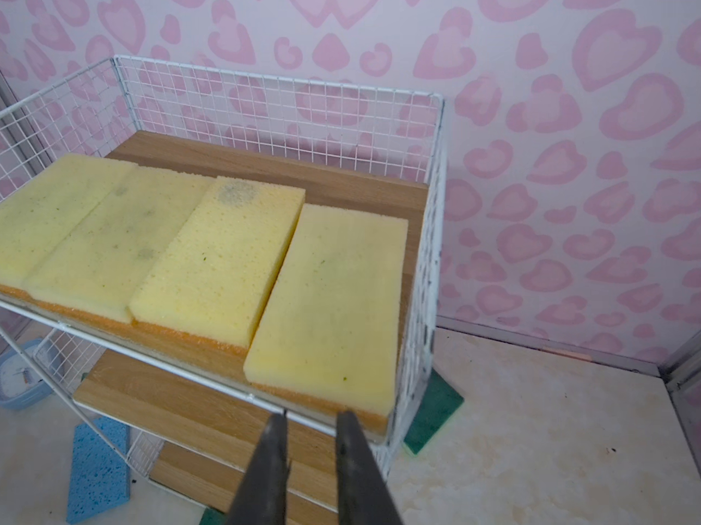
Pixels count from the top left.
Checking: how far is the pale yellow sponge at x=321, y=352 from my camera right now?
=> 17.7 centimetres.
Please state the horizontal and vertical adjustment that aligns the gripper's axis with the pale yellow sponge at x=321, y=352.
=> Right 0.5 centimetres, then down 4.3 centimetres.
